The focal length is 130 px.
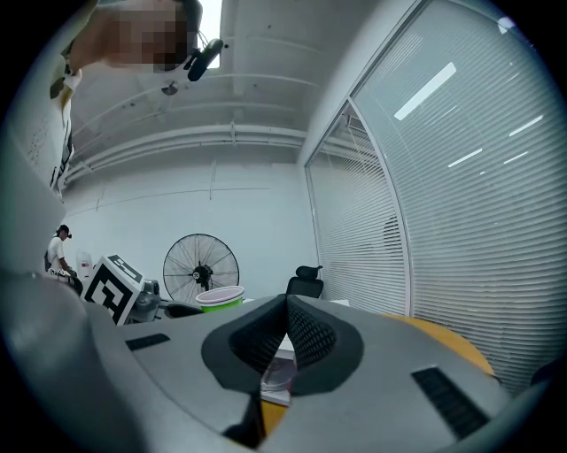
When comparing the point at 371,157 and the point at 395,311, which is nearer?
the point at 395,311

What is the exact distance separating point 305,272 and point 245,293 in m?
0.830

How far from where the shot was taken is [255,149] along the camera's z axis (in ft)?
6.996

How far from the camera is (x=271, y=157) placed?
2.163 meters

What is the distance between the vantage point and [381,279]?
2.551ft

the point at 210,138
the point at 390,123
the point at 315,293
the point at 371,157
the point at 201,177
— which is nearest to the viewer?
the point at 390,123

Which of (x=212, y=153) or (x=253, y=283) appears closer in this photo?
(x=253, y=283)

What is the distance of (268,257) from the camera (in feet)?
5.814

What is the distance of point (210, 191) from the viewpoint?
179.6cm

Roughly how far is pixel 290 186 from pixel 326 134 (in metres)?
0.964

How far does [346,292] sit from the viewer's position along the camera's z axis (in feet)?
3.737

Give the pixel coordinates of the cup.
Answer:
[219,299]

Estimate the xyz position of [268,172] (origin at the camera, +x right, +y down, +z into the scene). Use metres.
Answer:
(-0.281, -0.908, 2.082)

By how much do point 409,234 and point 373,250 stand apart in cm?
30.7

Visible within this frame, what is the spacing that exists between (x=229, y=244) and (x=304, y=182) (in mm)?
1395

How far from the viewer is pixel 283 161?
2194 millimetres

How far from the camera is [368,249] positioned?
90.3cm

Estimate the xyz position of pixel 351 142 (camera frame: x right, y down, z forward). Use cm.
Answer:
(56.8, -74.8, 98.3)
